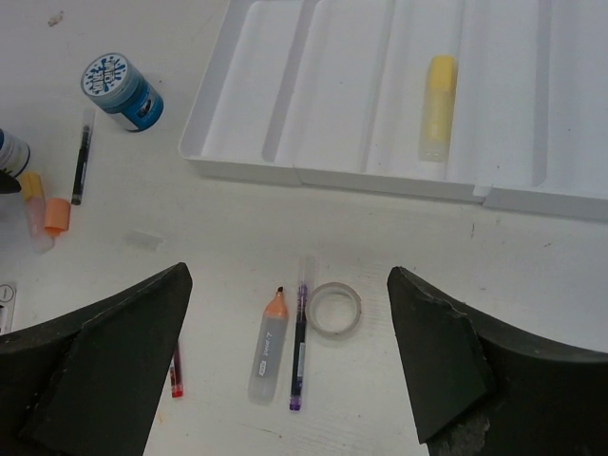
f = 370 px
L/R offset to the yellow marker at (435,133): 13.5 cm right
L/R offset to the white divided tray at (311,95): 1.2 cm right
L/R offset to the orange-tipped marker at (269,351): 2.6 cm left
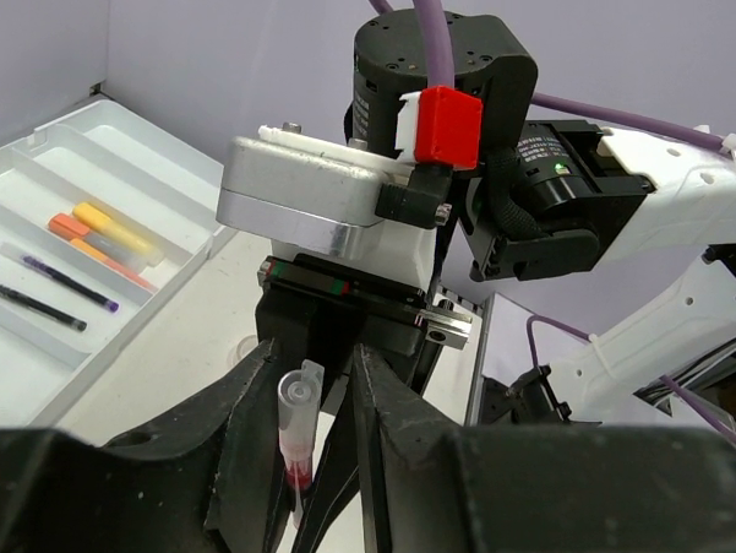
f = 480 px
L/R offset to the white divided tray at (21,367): 29.4 cm left
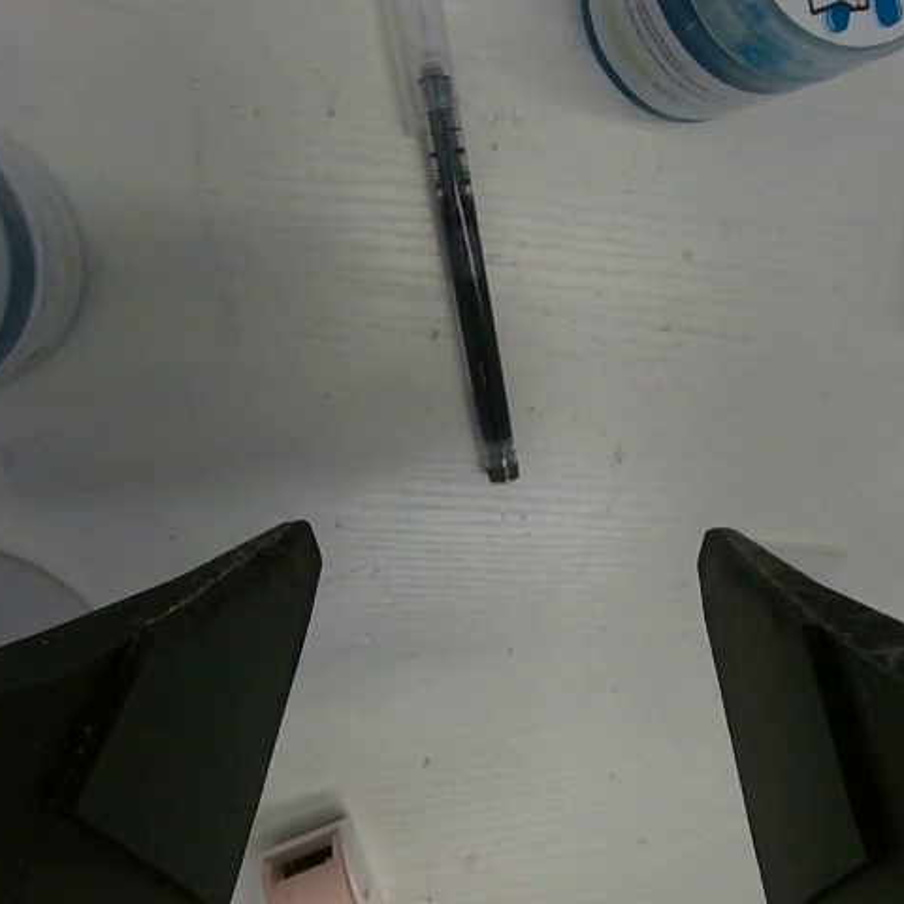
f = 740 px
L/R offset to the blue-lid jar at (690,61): 4.2 cm right
